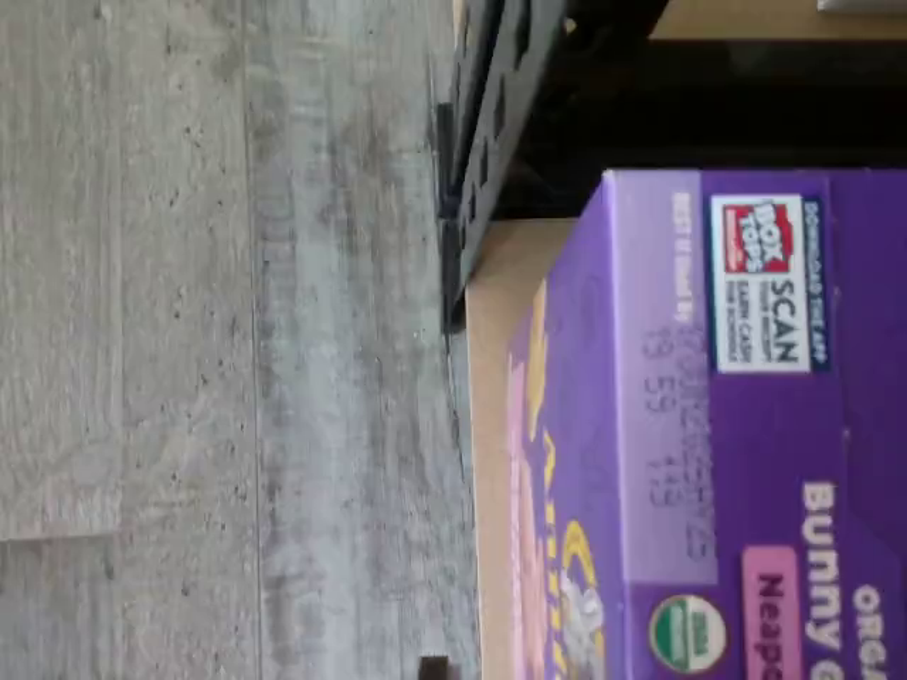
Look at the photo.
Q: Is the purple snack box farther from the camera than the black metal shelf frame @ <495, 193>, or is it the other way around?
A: the black metal shelf frame
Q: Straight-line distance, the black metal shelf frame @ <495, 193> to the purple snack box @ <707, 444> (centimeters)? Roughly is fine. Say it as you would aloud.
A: eleven centimetres
